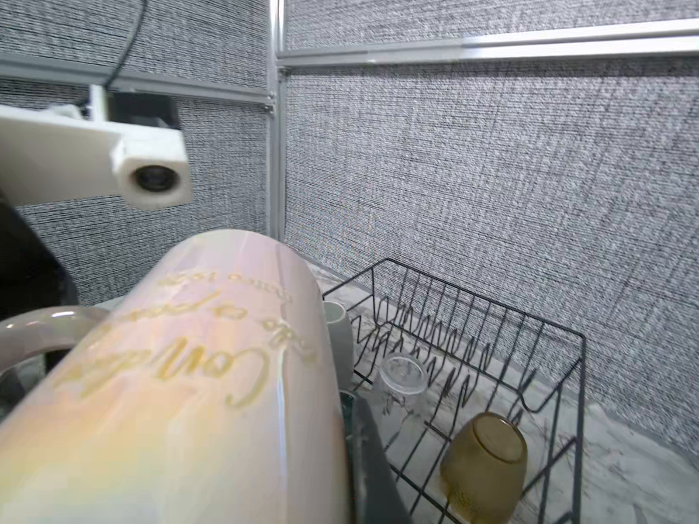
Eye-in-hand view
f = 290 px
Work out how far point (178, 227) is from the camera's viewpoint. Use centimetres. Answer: Roughly 69.5 cm.
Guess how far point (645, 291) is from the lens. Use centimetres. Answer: It's about 42.7 cm away.
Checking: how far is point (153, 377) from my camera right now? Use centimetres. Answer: Close to 6.7 cm.
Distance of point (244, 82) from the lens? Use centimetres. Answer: Roughly 75.0 cm from the viewpoint.
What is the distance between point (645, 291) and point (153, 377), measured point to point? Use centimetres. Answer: Estimated: 57.9 cm.
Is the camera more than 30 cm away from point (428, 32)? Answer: Yes
